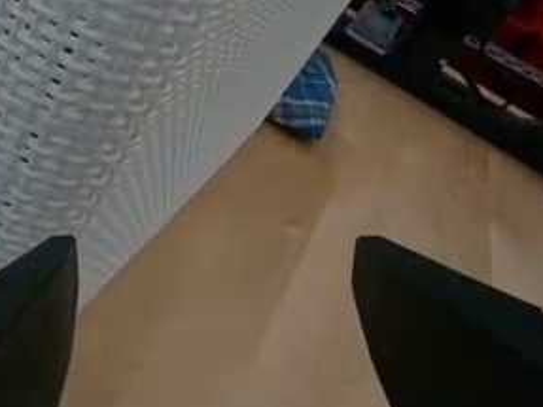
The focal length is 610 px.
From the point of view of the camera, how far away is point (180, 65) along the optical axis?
123mm

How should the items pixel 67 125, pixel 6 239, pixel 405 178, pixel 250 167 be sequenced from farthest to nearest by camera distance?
1. pixel 405 178
2. pixel 250 167
3. pixel 6 239
4. pixel 67 125

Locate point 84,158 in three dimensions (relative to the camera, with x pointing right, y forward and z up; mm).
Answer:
(-40, 127, 10)

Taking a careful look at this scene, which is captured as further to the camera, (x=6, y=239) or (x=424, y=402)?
(x=6, y=239)

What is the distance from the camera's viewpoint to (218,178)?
1.312ft

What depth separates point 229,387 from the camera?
0.283 metres

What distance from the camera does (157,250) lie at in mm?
321

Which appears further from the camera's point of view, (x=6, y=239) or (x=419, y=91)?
(x=419, y=91)

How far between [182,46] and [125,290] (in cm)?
19.5

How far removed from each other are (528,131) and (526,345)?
68.8 centimetres

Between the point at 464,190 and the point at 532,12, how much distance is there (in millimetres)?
1703

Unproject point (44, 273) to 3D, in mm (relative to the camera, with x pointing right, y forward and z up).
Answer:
(-33, 86, -10)

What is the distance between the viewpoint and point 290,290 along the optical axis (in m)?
0.354

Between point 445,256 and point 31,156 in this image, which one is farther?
point 445,256

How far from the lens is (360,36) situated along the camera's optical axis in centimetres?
71.9

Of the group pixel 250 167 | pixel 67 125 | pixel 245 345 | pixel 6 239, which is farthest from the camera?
pixel 250 167

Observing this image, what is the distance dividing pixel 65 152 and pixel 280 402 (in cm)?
20.2

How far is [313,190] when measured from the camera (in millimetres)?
450

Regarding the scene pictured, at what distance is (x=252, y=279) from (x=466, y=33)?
0.450 meters

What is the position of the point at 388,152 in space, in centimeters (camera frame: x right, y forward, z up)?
(10.0, 56.1, 4.6)

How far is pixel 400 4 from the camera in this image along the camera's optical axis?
81.1cm

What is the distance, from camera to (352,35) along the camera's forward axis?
0.707 metres

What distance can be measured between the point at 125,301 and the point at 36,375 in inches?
8.26
